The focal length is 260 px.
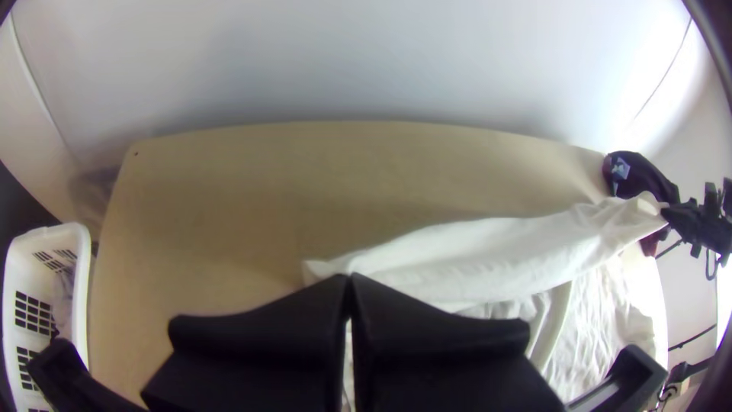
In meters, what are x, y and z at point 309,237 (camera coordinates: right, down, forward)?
(-0.039, 0.027, 0.269)

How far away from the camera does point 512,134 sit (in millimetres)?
414

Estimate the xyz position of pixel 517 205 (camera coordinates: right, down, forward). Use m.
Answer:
(0.248, -0.008, 0.327)

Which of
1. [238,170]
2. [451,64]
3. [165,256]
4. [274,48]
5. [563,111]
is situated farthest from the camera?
[563,111]

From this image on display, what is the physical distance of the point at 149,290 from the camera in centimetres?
21.3

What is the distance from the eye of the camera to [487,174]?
347 mm

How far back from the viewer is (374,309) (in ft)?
0.20

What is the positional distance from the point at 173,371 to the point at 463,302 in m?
0.25

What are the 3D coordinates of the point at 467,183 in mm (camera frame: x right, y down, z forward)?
(164, -38, 333)

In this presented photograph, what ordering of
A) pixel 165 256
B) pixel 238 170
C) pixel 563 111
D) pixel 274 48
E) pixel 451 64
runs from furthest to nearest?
pixel 563 111
pixel 451 64
pixel 274 48
pixel 238 170
pixel 165 256

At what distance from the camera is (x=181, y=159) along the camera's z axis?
29.8 cm

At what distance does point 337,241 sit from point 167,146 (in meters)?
0.28

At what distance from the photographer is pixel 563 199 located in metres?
0.35

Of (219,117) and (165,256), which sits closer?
(165,256)

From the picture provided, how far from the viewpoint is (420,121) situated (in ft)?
1.74

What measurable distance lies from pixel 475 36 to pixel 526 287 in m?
0.41

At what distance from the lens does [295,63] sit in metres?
0.38

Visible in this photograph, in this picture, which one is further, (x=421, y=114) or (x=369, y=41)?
(x=421, y=114)

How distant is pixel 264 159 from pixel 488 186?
306 mm

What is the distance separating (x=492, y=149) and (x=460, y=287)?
0.26m

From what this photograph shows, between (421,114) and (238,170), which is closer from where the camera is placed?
(238,170)

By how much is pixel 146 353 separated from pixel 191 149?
0.864 ft

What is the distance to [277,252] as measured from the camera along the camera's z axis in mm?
256
